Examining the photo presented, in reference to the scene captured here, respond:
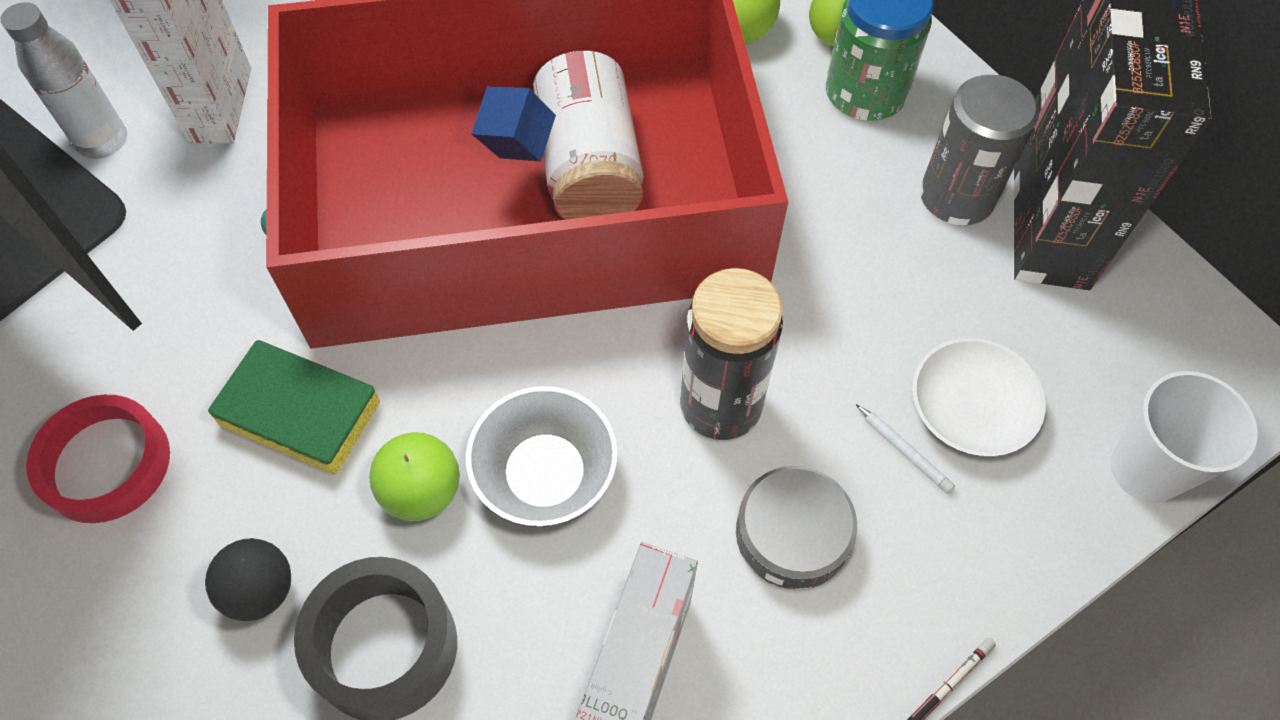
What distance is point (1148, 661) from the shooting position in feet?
4.581

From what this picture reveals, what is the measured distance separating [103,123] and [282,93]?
19.9 cm

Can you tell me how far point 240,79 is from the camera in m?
0.983

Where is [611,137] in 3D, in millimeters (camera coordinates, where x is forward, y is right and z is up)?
(873, -23, 181)

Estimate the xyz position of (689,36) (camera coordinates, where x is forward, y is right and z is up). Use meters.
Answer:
(0.980, 0.045, 0.295)

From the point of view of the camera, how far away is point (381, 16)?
2.964ft

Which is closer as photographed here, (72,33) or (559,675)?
(559,675)

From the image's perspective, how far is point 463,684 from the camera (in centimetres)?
74.5

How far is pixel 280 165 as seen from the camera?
2.669 feet

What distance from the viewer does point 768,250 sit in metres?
0.849

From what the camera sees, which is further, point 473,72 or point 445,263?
point 473,72

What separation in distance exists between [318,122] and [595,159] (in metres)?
0.286

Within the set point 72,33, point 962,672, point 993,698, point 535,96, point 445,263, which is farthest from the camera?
point 993,698

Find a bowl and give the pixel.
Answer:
[979, 396]

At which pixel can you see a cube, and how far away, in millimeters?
[514, 123], 851 millimeters

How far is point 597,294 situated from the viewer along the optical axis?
0.866 meters

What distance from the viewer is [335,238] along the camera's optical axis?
0.917 meters

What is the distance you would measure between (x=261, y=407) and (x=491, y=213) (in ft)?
0.836

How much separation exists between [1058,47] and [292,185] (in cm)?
78.3
